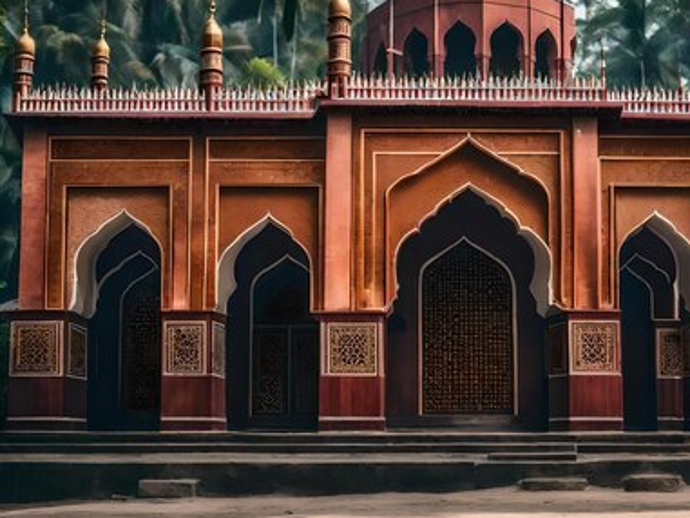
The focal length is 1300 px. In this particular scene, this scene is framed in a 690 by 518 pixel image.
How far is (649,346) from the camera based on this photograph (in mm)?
18621

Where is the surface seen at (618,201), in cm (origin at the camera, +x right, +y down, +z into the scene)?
(365, -76, 1716)

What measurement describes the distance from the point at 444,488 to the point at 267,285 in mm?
6071

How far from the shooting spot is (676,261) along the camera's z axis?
1751 centimetres

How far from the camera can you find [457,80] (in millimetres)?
17357

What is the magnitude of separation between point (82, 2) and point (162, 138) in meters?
17.3

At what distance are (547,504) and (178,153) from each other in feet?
26.1

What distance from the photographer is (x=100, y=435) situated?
52.9ft

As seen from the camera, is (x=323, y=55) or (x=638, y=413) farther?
(x=323, y=55)

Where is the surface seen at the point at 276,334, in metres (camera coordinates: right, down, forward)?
(-0.98, 1.08, 18.61)

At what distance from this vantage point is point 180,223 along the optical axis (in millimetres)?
17240

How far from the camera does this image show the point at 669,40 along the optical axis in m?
39.1

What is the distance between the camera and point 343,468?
13466mm

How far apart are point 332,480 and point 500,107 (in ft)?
19.7

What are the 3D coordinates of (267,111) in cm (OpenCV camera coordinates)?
(-102, -195, 1723)

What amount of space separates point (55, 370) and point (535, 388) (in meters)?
6.46

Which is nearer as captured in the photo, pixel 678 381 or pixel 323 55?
pixel 678 381

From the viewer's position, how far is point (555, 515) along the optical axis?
409 inches

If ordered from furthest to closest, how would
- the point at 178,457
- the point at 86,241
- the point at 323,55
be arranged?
1. the point at 323,55
2. the point at 86,241
3. the point at 178,457

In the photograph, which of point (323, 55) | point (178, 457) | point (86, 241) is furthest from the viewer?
point (323, 55)

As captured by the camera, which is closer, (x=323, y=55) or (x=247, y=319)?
(x=247, y=319)

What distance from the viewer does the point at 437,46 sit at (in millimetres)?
20175

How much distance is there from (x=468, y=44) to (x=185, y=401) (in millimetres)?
8257
